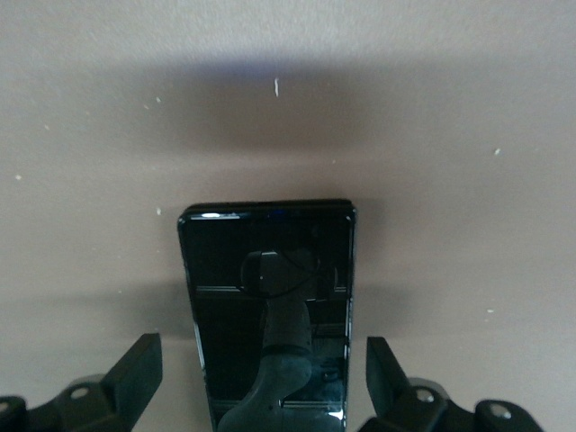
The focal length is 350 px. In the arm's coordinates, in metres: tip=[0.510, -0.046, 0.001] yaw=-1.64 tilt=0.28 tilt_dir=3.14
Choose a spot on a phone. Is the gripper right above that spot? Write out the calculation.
Phone: pixel (268, 265)
Going straight down, the gripper lands at: (267, 344)
Gap right in the picture ~ 0.002 m
Gap up in the picture ~ 0.044 m
Picture right, in the arm's axes = (cos(yaw), sin(yaw)) = (cos(-1.64), sin(-1.64)) = (-0.069, -0.998)
Picture up, in the arm's axes = (-sin(yaw), cos(yaw)) = (0.998, -0.069)
Move = gap right * picture right + gap up * picture up = 0.002 * (-0.069, -0.998) + 0.044 * (0.998, -0.069) = (0.044, -0.005) m
New position = tip + move = (0.510, -0.046) + (0.044, -0.005) = (0.554, -0.051) m
Length of the move = sqrt(0.044**2 + (-0.005)**2) = 0.044 m
Lined up (within 0.02 m)? 0.044 >= 0.02, so no
